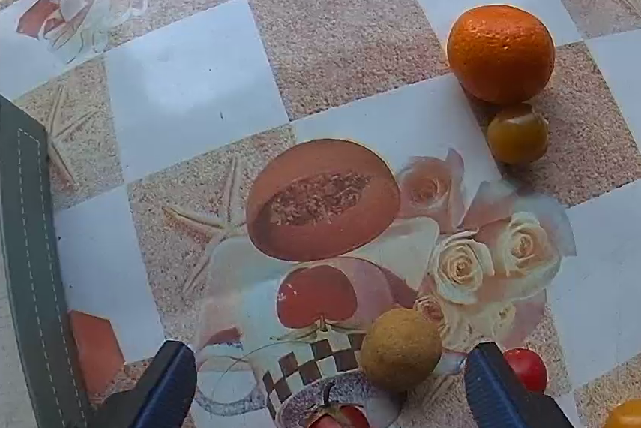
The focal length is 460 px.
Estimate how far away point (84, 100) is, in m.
0.17
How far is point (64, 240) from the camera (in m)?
0.16
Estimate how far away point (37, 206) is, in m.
0.15
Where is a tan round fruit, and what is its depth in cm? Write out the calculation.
Position in the image: (399, 348)
Opposite edges: (378, 386), (422, 315)
Apparent span = √((422 - 378)² + (386 - 315)²) = 84 px
Actual span ≈ 2.5 cm
Distance = focal length × actual span / apparent span = 460 × 2.5 / 84 = 13.7 cm
